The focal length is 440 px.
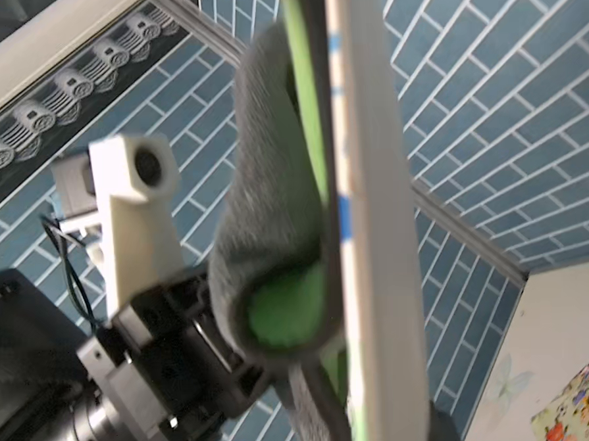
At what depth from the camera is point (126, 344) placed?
0.205 metres

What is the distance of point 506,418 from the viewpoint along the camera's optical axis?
671 mm

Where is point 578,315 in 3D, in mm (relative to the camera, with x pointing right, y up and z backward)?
(443, -142, -626)

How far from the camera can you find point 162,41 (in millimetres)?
855

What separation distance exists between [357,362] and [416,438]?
0.018m

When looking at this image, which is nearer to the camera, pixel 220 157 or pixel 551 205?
pixel 551 205

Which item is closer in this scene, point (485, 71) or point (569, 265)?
point (485, 71)

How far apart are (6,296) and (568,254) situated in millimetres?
813

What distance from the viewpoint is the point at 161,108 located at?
0.837 meters

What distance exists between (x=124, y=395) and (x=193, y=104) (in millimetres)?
708

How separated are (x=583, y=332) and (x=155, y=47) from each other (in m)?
0.844

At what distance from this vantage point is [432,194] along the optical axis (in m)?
0.882

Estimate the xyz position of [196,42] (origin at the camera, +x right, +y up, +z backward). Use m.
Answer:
(-0.174, 0.314, -0.871)

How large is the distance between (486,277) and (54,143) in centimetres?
79.5

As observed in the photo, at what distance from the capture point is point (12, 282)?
267mm

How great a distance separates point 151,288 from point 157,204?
0.040m

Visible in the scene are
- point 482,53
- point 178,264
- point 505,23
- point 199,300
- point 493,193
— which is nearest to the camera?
point 199,300

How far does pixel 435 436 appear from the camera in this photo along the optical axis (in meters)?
0.081

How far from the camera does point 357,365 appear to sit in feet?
0.203

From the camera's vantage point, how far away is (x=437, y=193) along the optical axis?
875 mm

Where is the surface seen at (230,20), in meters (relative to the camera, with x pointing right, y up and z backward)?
(-0.110, 0.343, -0.832)

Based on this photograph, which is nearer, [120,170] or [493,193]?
[120,170]

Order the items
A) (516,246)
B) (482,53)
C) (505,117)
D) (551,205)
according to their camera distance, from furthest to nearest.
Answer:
(516,246)
(551,205)
(505,117)
(482,53)
